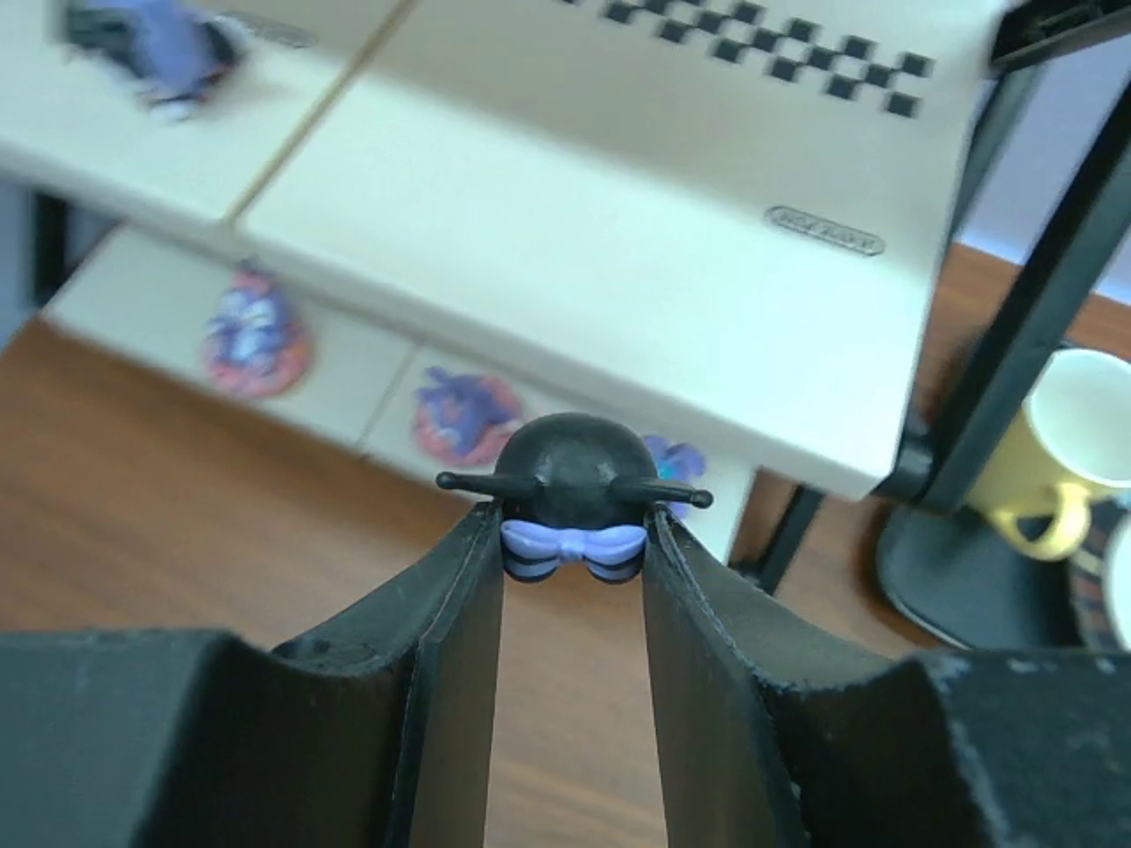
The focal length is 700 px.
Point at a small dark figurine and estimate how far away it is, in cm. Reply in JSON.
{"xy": [575, 481], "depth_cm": 13.8}
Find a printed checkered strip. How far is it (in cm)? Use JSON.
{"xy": [732, 27], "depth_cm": 28.9}
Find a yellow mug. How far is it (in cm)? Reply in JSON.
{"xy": [1062, 458], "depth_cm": 35.8}
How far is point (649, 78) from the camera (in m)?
0.275
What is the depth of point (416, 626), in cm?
8.2
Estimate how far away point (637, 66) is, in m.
0.278
